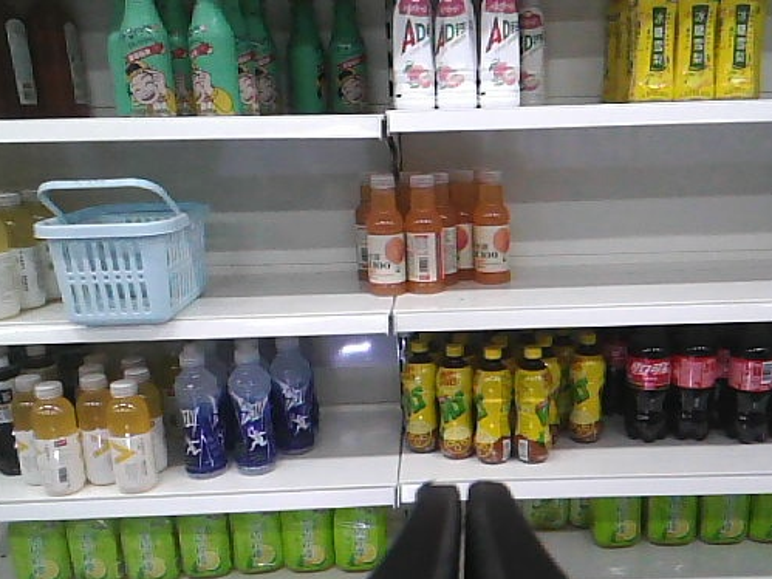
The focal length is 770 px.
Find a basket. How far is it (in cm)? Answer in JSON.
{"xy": [129, 262], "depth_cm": 110.5}
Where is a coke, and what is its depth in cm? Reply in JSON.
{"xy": [649, 363], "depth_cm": 134.6}
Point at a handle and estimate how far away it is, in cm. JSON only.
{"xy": [143, 185], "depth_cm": 108.1}
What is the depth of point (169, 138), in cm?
108.2
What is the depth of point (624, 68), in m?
1.263
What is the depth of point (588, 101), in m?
1.413
